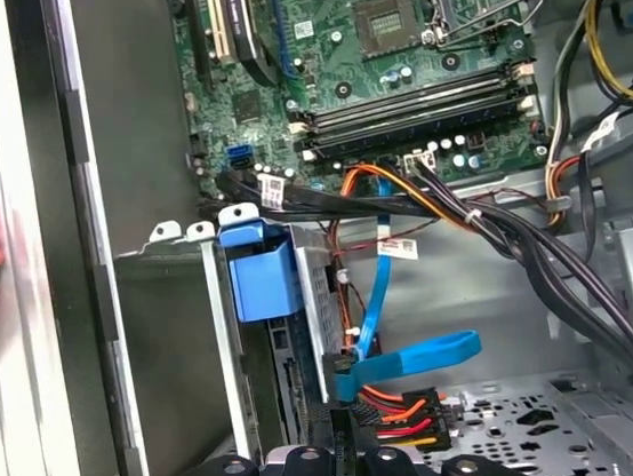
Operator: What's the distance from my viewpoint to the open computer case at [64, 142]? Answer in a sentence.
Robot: That's 7.4 in.
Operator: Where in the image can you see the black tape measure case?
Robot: I don't see any black tape measure case in this image.
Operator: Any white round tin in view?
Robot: no
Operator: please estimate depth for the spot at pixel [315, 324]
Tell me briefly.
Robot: Maybe 7.5 in.
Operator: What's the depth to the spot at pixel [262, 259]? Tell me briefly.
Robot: Estimated at 7.3 in.
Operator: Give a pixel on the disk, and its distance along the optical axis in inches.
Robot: [261, 277], 7.3 in
